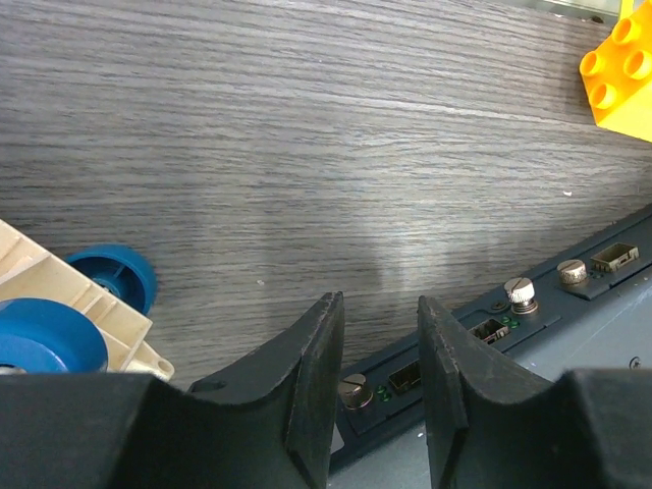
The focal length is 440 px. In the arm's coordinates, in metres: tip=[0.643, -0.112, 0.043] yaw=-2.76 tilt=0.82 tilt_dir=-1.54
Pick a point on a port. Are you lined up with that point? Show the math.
Port: at (609, 260)
Going straight down, the gripper lands at: (364, 290)
Error right in the image: about 0.090 m
Error up in the image: about 0.010 m
Image right, in the arm's axes = (cos(yaw), sin(yaw)) = (cos(-2.76), sin(-2.76)) = (-0.928, -0.372)
Image up, in the arm's axes = (-sin(yaw), cos(yaw)) = (0.372, -0.928)
Move = error right * image right + error up * image up = 0.090 * (-0.928, -0.372) + 0.010 * (0.372, -0.928) = (-0.080, -0.043) m
Target = tip + move = (0.643, -0.112) + (-0.080, -0.043) = (0.563, -0.155) m
Distance to move = sqrt((-0.080)^2 + (-0.043)^2) = 0.091 m
Lined up (within 0.02 m)? 0.091 >= 0.02, so no
